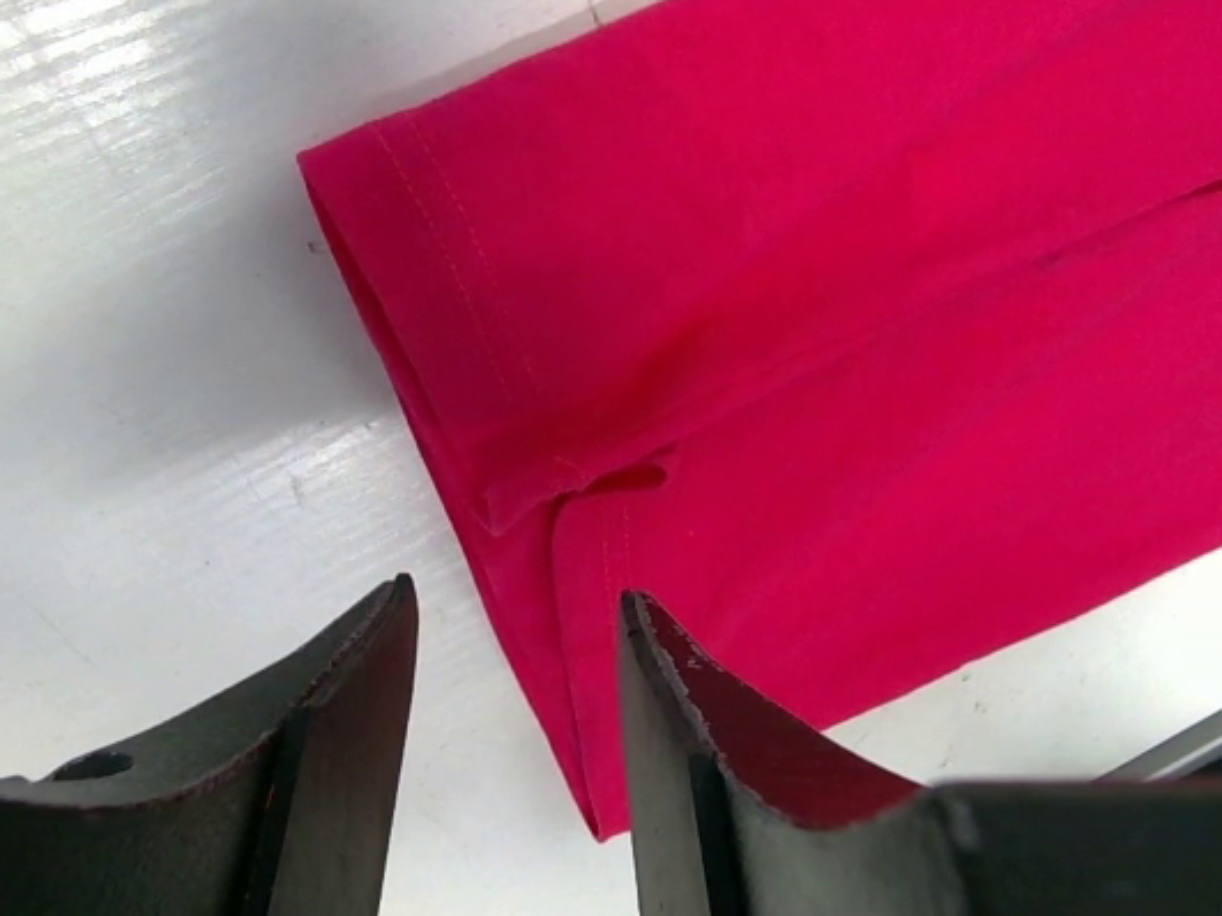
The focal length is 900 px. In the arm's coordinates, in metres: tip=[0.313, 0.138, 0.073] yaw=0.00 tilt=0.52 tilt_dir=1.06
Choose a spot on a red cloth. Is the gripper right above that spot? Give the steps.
Red cloth: pixel (827, 309)
Going straight down, the gripper lands at: (458, 476)
Offset right in the image ≈ 0.089 m
Offset up in the image ≈ 0.031 m
Image right, in the arm's axes = (cos(yaw), sin(yaw)) = (cos(0.00), sin(0.00)) = (1.000, 0.000)
Image up, in the arm's axes = (-sin(yaw), cos(yaw)) = (0.000, 1.000)
Move = offset right * image right + offset up * image up = 0.089 * (1.000, 0.000) + 0.031 * (0.000, 1.000) = (0.089, 0.031) m
Target = tip + move = (0.313, 0.138) + (0.089, 0.031) = (0.402, 0.169) m
Distance to move = sqrt(0.089^2 + 0.031^2) = 0.094 m
Lined up (within 0.02 m)? 0.094 >= 0.02, so no
